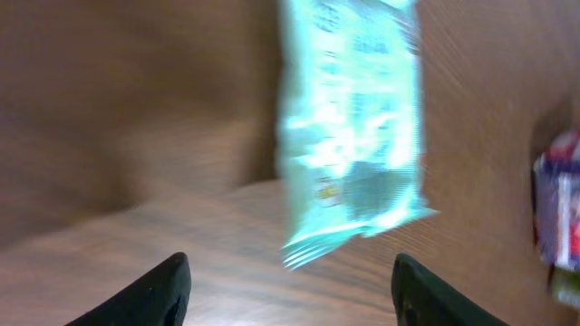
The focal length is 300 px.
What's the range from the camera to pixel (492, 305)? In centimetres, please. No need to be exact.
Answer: 30
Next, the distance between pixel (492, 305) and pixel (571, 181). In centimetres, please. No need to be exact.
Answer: 15
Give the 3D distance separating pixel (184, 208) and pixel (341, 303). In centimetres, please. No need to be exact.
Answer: 12
